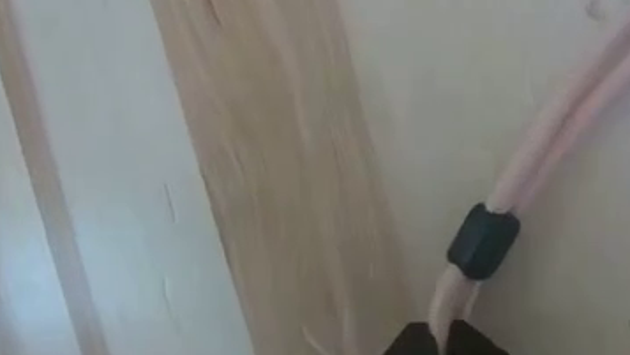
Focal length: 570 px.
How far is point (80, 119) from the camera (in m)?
0.13
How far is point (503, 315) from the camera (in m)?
0.10
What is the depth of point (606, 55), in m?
0.10
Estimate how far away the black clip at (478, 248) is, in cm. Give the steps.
True span ≈ 1.2 cm
Edges: (464, 275), (498, 213)
Span in the image = √((498 - 464)² + (275 - 213)²) = 71 px
Depth = focal length · true span / span in the image = 570 · 1.2 / 71 = 9.6 cm
